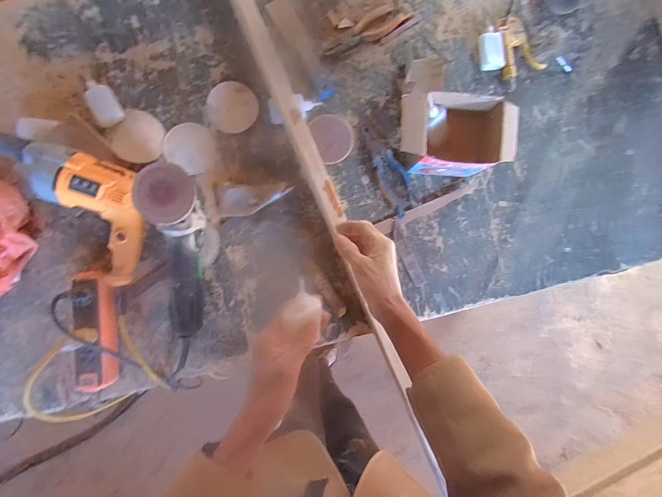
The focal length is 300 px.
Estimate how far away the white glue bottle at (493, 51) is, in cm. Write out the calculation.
Edges: (489, 26), (493, 71)
Physical size: about 8.9 cm
Apparent size = sqrt((493 - 489)^2 + (71 - 26)^2) = 45 px
Depth = focal length * physical size / apparent size = 300 * 8.9 / 45 = 59.3 cm
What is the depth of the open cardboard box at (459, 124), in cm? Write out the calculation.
Edges: (437, 58), (437, 176)
Physical size: about 21.3 cm
Apparent size = 176 - 58 = 118 px
Depth = focal length * physical size / apparent size = 300 * 21.3 / 118 = 54.2 cm
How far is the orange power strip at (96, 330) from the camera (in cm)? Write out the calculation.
Edges: (92, 270), (98, 391)
Physical size: about 21.3 cm
Apparent size = sqrt((98 - 92)^2 + (391 - 270)^2) = 121 px
Depth = focal length * physical size / apparent size = 300 * 21.3 / 121 = 52.8 cm
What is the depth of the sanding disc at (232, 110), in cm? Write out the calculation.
Edges: (204, 107), (259, 107)
Physical size: about 10.5 cm
Apparent size = 259 - 204 = 55 px
Depth = focal length * physical size / apparent size = 300 * 10.5 / 55 = 57.3 cm
